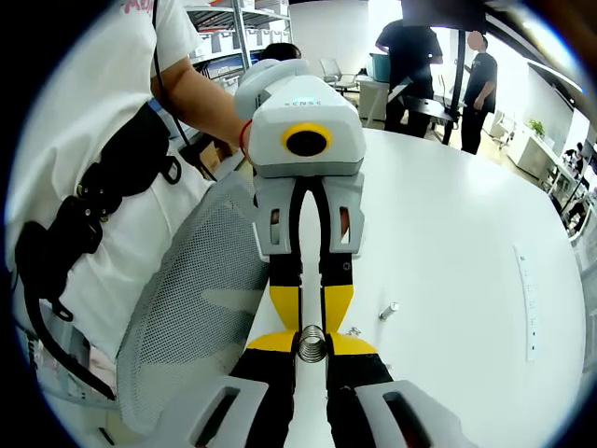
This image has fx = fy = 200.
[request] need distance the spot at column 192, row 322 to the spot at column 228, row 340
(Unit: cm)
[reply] 7.0 centimeters
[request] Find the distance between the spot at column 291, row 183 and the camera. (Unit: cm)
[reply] 14.2 centimeters
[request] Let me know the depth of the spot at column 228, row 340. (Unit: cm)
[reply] 27.4 centimeters
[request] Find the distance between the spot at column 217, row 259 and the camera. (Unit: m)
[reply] 0.282 meters
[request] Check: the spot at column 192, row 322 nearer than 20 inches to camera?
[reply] Yep
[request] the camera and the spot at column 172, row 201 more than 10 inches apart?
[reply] Nope
